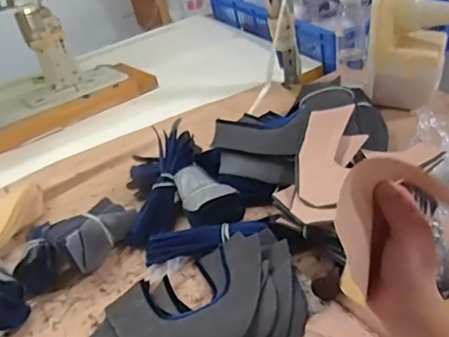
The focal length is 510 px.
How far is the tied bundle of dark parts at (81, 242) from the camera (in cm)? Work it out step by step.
Endpoints: (12, 272), (134, 222)
Actual size ≈ 18.3 cm
Apparent size = √((134 − 12)² + (272 − 222)²) = 132 px
Distance = focal length × actual size ÷ apparent size = 510 × 18.3 ÷ 132 = 70.7 cm
